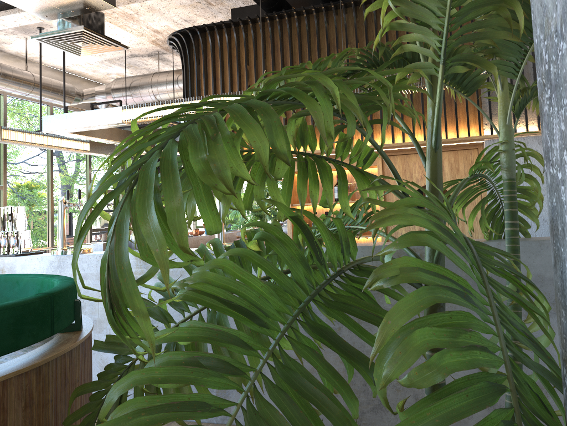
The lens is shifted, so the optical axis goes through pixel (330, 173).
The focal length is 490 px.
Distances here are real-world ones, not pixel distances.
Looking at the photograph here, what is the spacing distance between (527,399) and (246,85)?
4.68 metres

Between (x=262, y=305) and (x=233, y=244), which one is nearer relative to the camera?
(x=262, y=305)

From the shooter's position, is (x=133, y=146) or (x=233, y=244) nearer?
(x=133, y=146)

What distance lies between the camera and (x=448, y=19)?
5.59 feet

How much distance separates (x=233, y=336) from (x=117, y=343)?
79 centimetres

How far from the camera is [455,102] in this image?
4.58 m

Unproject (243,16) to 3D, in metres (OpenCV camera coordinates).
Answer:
(-1.06, -1.90, 5.99)

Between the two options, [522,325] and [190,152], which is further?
[522,325]

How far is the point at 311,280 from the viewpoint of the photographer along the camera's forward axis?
4.80 ft

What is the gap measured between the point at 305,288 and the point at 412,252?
2.78ft

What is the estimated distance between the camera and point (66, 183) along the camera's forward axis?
9.63m

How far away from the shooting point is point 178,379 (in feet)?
3.72

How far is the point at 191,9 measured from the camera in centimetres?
709

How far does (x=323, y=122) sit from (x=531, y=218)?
2.59m

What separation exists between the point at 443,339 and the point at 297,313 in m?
0.59

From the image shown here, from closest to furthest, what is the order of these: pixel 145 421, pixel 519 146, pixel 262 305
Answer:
pixel 145 421
pixel 262 305
pixel 519 146

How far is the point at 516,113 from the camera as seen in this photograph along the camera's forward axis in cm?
245

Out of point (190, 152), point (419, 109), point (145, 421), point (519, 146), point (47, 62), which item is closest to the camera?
point (190, 152)

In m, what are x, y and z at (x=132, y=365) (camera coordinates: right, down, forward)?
(-0.70, 0.68, 1.74)

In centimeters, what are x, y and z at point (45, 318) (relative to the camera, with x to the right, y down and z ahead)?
(-109, 55, 187)

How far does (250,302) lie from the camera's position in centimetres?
130

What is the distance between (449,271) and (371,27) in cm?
425

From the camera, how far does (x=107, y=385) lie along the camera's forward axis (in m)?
1.74
